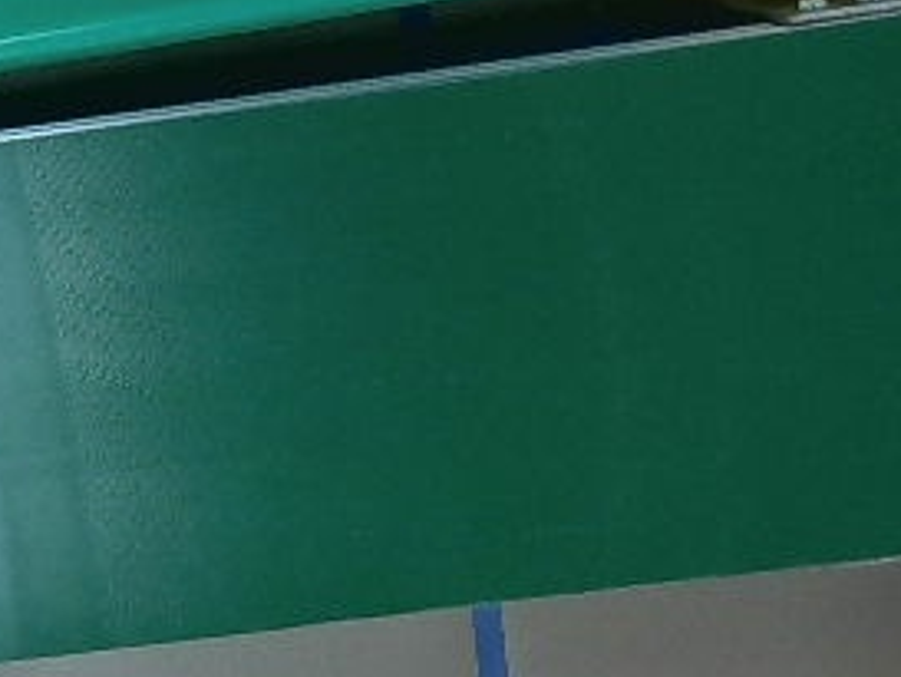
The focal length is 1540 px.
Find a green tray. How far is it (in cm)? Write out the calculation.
Pixel: (833, 292)
Opposite edges: (223, 105), (287, 623)
Span in pixels = √((287 − 223)² + (623 − 105)²) = 522 px
Actual span ≈ 14.8 cm
Depth = focal length × actual span ÷ span in pixels = 1540 × 14.8 ÷ 522 = 43.7 cm
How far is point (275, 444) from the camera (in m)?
0.427
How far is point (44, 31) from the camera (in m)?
0.444
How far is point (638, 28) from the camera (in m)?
0.463
